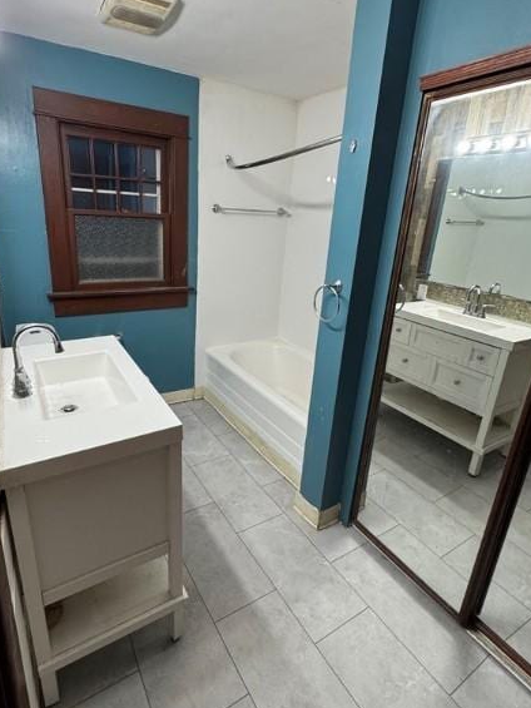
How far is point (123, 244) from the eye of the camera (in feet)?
7.91

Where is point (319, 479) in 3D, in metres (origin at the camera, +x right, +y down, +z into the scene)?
(0.26, 0.60, 1.88)

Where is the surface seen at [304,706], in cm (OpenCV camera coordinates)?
(12, 112, 126)

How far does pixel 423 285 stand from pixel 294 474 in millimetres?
1274

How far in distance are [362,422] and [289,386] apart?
4.52 ft

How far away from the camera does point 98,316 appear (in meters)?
2.43

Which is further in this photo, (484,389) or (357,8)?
(484,389)

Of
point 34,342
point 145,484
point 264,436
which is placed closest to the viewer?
point 145,484

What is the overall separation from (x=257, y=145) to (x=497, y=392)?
2.23 m

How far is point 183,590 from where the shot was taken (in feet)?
4.41

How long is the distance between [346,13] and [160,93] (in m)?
1.22

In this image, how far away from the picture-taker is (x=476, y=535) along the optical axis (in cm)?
159

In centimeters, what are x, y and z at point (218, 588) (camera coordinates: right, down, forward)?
(-20, 97, 160)

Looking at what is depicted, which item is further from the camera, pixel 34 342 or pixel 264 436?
pixel 264 436

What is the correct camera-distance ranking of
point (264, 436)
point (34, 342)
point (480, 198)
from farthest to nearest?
point (264, 436) → point (34, 342) → point (480, 198)

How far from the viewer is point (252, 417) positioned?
257 centimetres

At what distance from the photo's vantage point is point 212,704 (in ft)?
4.05

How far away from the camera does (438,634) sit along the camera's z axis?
1.52 meters

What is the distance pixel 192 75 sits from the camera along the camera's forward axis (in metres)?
2.26

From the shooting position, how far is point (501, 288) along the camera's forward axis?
1.47 m

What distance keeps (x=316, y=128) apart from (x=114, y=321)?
2002 mm

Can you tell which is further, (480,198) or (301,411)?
(301,411)

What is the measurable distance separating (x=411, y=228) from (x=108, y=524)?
150cm
